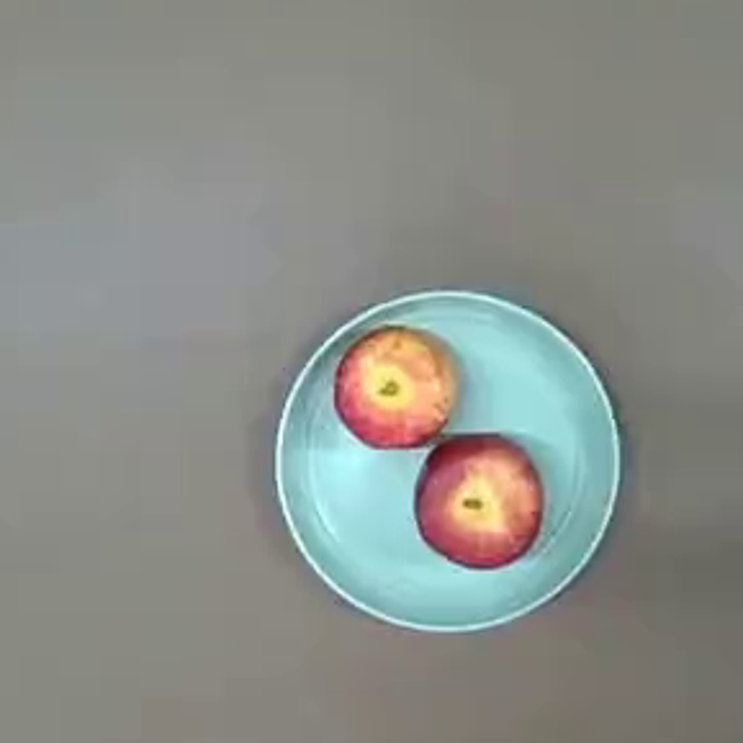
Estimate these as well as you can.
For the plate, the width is 199 mm.
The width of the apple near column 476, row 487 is 70 mm.
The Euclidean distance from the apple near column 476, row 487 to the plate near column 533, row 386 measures 86 mm.
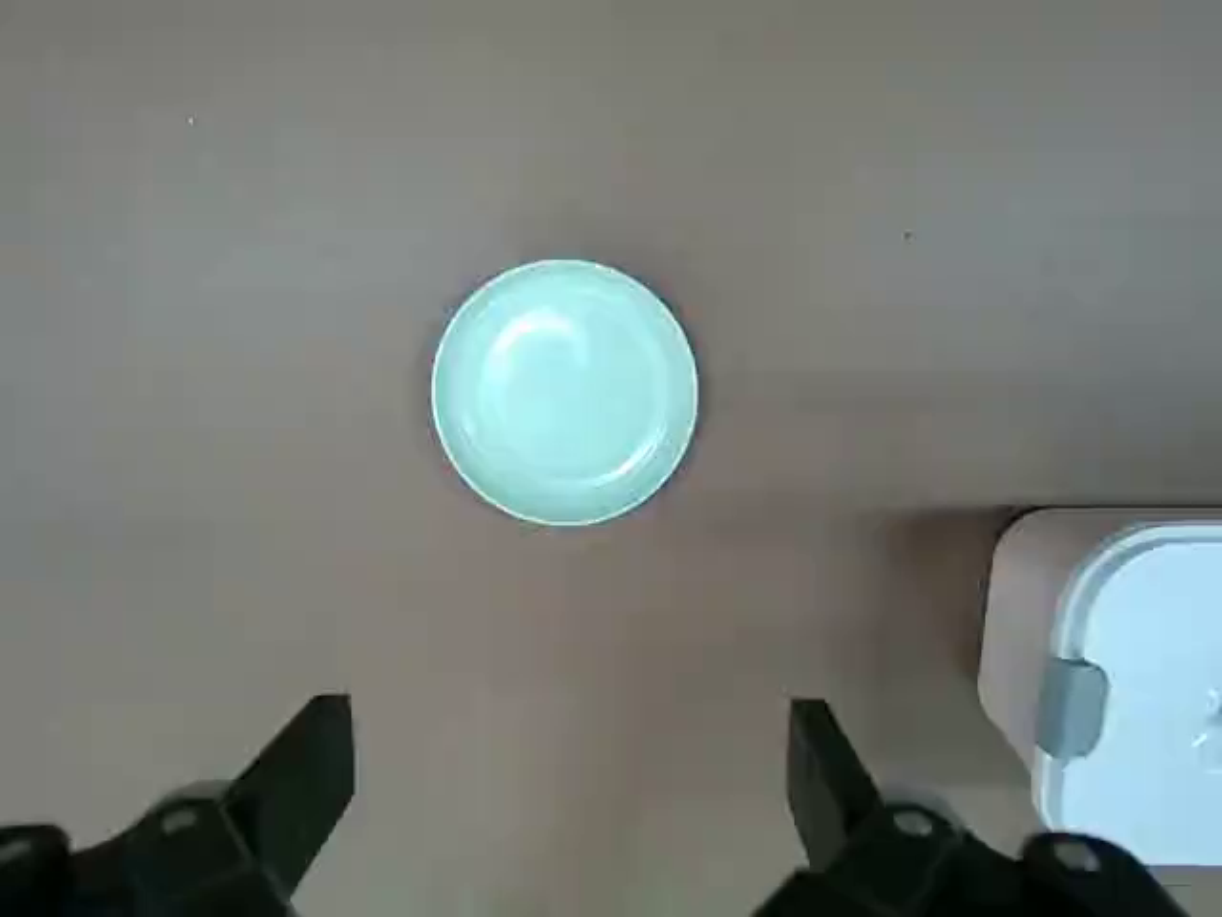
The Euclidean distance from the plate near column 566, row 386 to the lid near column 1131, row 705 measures 438 mm.
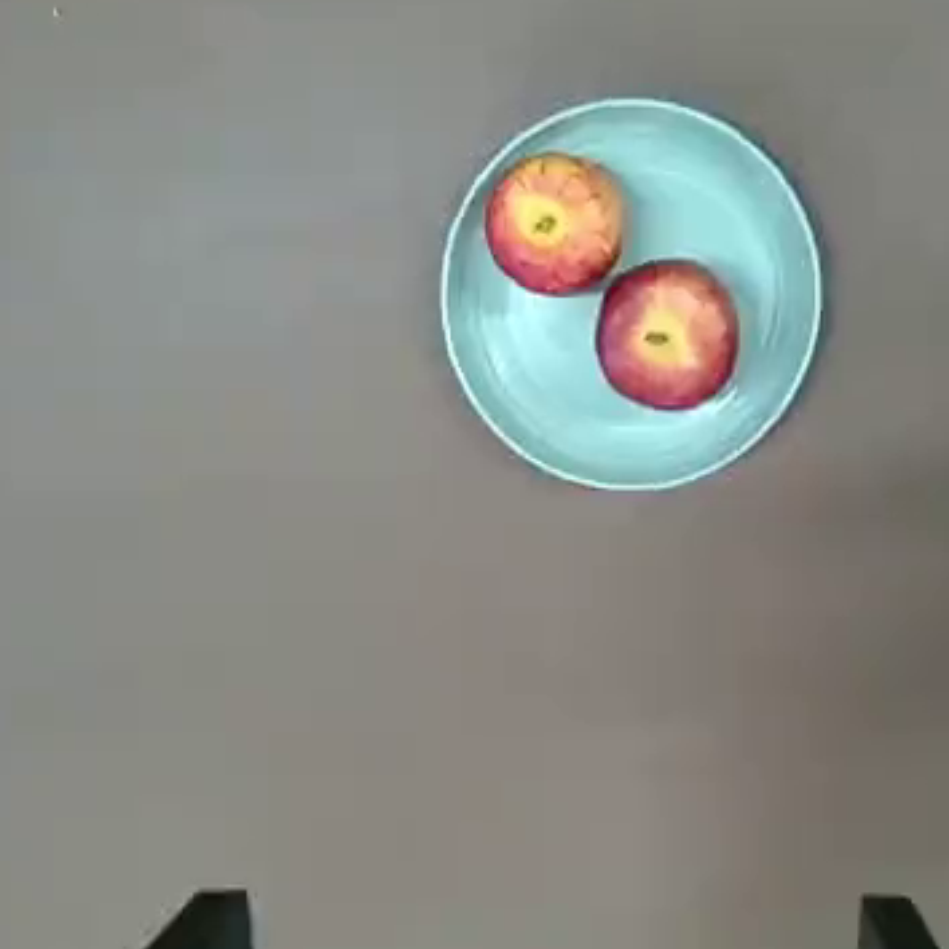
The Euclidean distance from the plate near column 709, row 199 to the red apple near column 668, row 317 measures 85 mm.
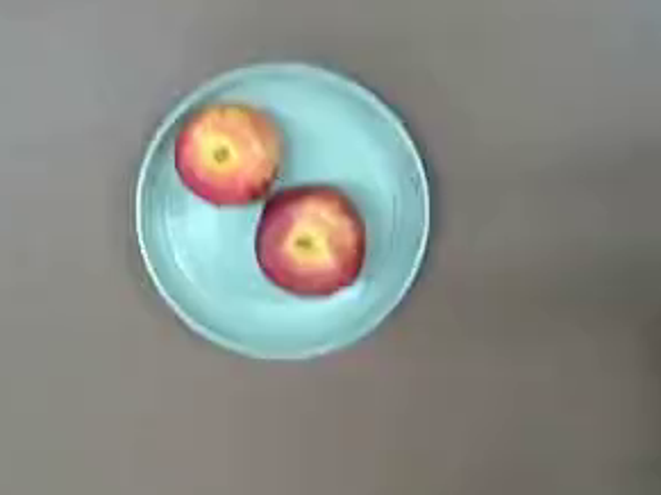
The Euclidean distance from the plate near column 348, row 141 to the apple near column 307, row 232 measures 87 mm.
